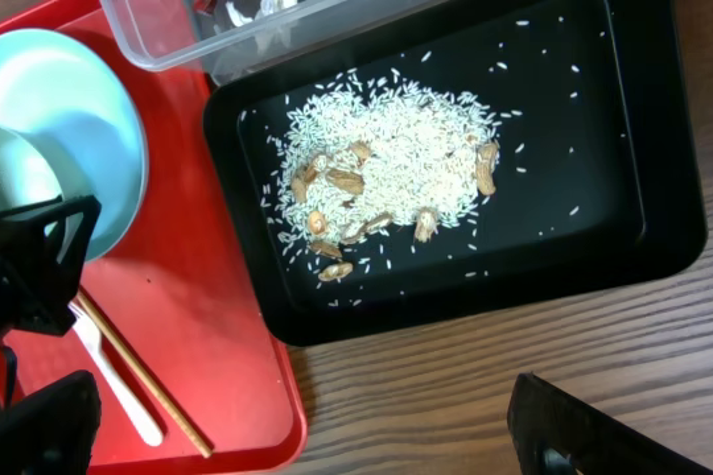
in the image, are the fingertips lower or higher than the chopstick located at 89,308 Lower.
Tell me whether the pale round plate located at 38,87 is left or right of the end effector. Left.
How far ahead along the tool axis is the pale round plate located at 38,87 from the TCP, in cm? 28.9cm.
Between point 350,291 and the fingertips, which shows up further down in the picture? The fingertips.
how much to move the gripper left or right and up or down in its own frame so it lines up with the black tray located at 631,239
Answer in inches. 8.5in right / 1.8in down.
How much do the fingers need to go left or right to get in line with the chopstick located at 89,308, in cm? 19.0cm left.
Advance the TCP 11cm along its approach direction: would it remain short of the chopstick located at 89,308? Yes.
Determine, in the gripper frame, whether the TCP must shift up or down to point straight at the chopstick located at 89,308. Down.
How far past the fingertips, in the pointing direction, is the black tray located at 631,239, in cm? 18.3cm.
